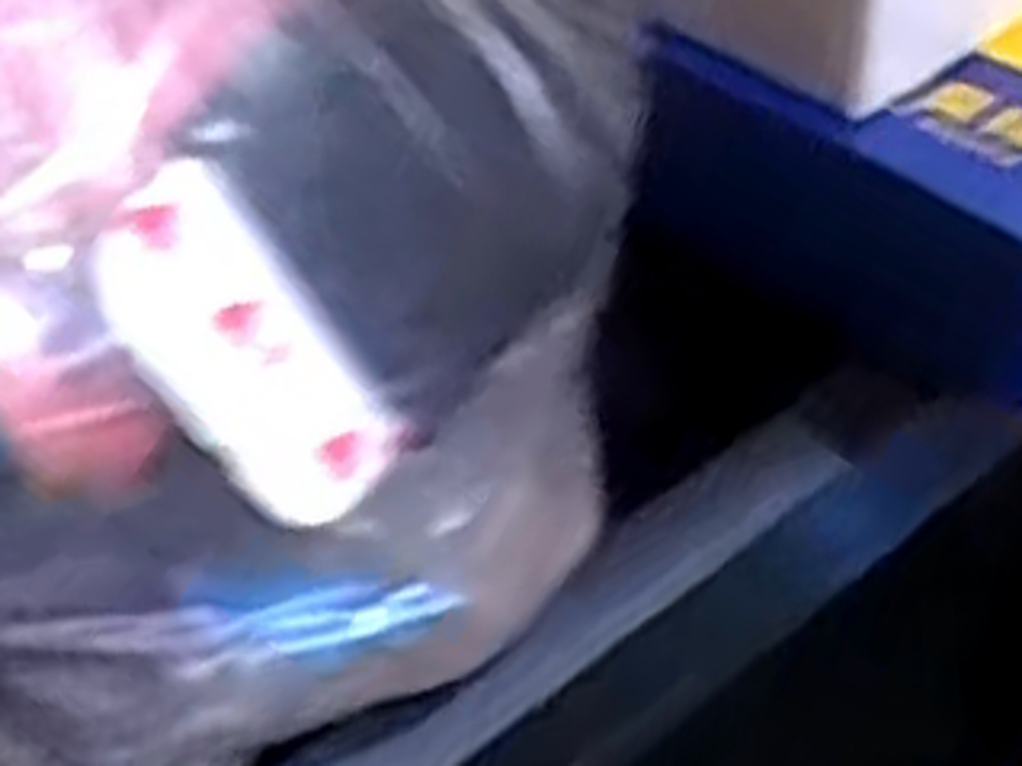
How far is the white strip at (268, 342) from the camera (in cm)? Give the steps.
Edge pixels: (124, 203), (355, 510)
Real size ≈ 7.3 cm
Apparent size = √((355 - 124)² + (510 - 203)²) = 384 px
Focal length ≈ 1970 px
Depth = focal length × real size / apparent size = 1970 × 7.3 / 384 = 37.5 cm
